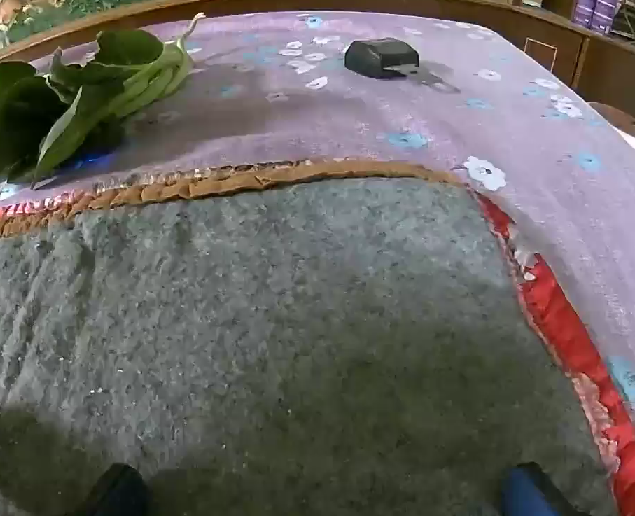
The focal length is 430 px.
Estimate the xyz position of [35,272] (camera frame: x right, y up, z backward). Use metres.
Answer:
(-0.126, 0.000, -0.164)

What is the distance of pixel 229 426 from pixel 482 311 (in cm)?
9.3

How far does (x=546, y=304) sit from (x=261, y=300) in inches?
4.10

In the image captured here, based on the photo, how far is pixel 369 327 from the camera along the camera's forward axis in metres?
0.140

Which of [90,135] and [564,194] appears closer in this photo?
[564,194]

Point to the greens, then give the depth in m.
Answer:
[52, 108], 0.230 m

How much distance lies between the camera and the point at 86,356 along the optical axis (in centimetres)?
13.4

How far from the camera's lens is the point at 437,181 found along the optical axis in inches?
7.18

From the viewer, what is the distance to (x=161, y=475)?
0.104 metres

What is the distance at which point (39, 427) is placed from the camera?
11.3 centimetres

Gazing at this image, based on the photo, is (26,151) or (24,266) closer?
(24,266)

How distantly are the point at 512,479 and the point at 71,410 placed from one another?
136 millimetres

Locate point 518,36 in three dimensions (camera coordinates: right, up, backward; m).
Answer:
(0.617, 0.740, -1.137)

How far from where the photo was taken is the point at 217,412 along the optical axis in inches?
4.69

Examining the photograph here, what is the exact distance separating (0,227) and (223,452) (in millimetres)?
180

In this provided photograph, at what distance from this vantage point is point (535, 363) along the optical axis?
0.126 metres

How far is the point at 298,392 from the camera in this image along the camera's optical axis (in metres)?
0.124

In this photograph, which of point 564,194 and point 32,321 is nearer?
point 32,321
